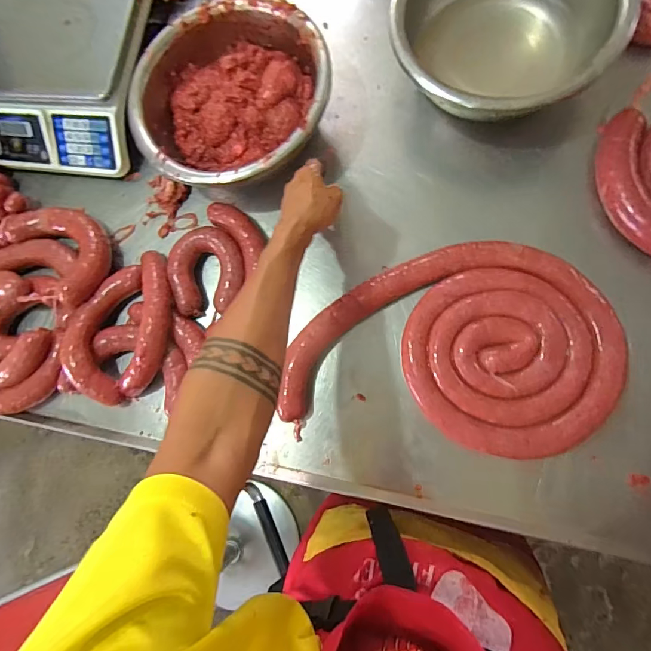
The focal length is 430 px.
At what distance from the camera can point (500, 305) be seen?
54.8 cm

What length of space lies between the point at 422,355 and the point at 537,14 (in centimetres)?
51.0

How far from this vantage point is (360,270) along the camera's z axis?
62.6 cm

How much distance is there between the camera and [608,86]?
598mm

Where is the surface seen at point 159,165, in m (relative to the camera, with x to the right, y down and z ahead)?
(-0.231, -0.224, 0.586)

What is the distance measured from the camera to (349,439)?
600 mm

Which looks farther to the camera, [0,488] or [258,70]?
[0,488]

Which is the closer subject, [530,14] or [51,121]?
[530,14]

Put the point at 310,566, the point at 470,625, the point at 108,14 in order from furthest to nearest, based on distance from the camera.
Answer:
the point at 108,14
the point at 310,566
the point at 470,625

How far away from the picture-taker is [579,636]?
120.3 centimetres

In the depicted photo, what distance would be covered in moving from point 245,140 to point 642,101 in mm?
566

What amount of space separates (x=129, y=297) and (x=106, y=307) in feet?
0.123

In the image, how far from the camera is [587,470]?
1.770 feet

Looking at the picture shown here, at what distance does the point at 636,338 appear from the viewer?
1.848 feet

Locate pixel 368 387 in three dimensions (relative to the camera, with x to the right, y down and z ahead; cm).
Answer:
(6.0, 8.7, 60.1)

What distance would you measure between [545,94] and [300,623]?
622 mm

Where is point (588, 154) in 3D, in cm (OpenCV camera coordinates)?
(37.0, -24.1, 60.6)

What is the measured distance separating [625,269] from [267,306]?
1.589ft

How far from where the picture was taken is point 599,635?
1.199 m

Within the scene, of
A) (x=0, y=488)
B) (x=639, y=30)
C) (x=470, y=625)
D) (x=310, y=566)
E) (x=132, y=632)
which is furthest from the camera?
(x=0, y=488)

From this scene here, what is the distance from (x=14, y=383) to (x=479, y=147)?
79.7 centimetres

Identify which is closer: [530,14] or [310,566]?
[310,566]

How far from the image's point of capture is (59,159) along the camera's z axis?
2.294 feet
